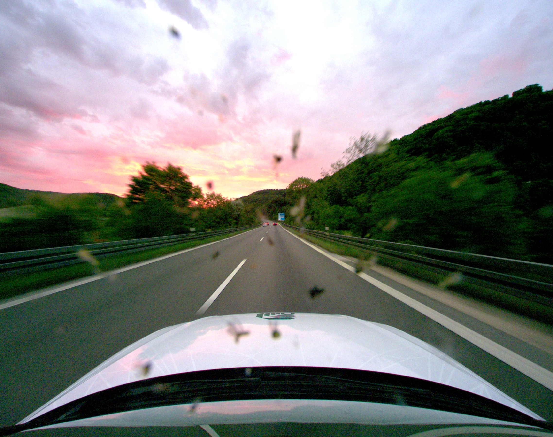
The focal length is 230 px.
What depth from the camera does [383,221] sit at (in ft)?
72.0

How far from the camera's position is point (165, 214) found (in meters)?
19.8

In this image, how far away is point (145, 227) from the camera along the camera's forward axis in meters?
16.9

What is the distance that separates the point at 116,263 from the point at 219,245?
9.12 meters

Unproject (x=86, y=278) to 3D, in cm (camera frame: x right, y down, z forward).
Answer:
(-571, 177, 690)

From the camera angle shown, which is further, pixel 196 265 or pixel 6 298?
pixel 196 265

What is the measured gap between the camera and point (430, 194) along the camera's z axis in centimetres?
1920

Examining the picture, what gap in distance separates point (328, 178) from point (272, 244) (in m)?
26.7

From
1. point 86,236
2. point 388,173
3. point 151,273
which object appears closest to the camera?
point 151,273

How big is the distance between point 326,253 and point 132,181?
24.7m

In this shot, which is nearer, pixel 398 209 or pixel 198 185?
pixel 398 209

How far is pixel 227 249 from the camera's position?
14655 mm

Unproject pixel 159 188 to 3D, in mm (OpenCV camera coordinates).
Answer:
(-13524, -3426, 26985)

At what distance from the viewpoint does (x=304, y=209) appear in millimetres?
74468

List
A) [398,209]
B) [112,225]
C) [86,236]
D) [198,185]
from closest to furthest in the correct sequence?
[86,236]
[112,225]
[398,209]
[198,185]

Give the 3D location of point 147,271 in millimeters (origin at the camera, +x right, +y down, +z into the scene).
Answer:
(-4407, 1767, 7863)

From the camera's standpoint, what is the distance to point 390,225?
22465 mm

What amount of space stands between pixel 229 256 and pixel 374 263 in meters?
6.49

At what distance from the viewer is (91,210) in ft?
37.8

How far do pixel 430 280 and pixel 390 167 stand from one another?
25638mm

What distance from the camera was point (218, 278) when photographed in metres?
6.63

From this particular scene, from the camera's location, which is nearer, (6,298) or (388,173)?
(6,298)

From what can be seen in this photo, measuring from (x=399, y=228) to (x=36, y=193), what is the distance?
21.9m
